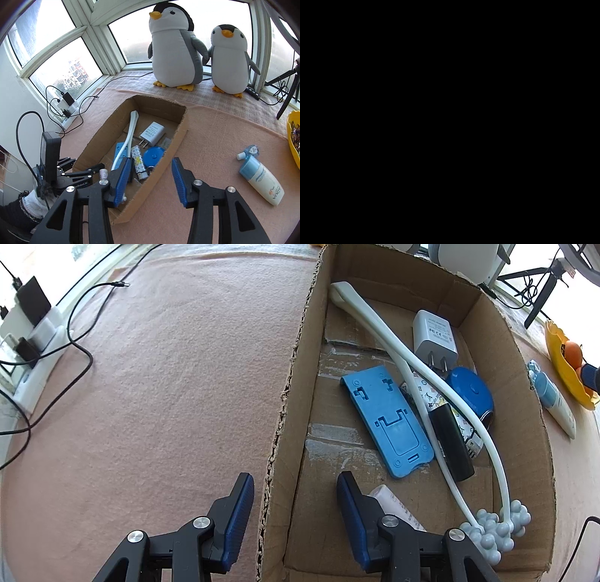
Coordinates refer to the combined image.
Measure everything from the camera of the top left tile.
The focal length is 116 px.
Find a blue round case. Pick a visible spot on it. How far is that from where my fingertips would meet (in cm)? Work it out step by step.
Where the fingertips would meet: pixel (151, 162), depth ≈ 12.9 cm
Blue round case: pixel (153, 155), depth ≈ 22.7 cm
Ahead = object depth - fingertip depth = 22.7 - 12.9 = 9.8 cm
Right of the fingertips ≈ 0.4 cm
Down from the fingertips ≈ 1.4 cm
Straight-line distance = √(ahead² + right² + down²) = √(9.8² + 0.4² + 1.4²) = 9.9 cm
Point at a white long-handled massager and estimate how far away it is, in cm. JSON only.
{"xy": [131, 131], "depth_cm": 27.1}
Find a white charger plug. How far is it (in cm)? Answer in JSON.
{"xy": [153, 133], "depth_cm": 24.5}
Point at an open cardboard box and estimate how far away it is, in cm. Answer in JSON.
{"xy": [179, 131], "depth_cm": 20.3}
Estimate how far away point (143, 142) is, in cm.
27.1
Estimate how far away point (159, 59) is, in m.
0.31
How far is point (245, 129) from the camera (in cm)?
20.9
